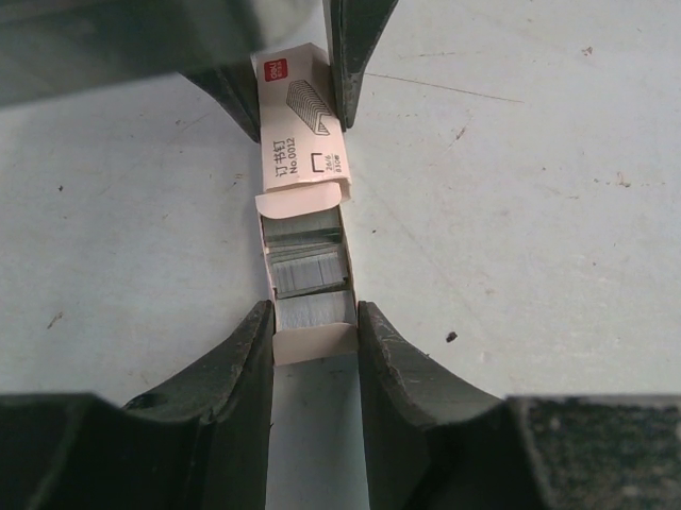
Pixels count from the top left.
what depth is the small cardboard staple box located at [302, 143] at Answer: 151 mm
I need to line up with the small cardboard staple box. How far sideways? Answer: left by 5 mm
